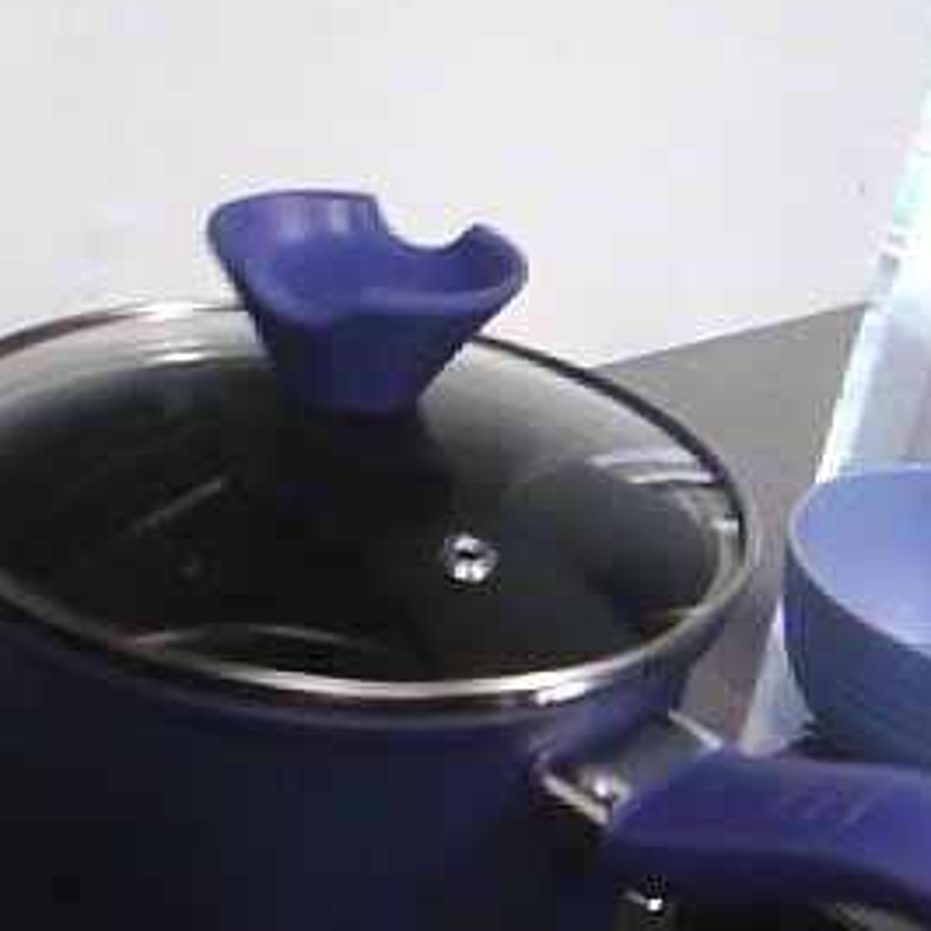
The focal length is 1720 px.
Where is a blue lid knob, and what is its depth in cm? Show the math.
Position in the image: (362, 309)
Edges: (243, 302), (505, 302)
Span in pixels = 505 - 243 = 262 px
Real span ≈ 4.7 cm
Depth = focal length * real span / span in pixels = 1720 * 4.7 / 262 = 30.9 cm
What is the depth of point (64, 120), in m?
0.57
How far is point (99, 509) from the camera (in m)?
0.31
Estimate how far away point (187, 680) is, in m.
0.28
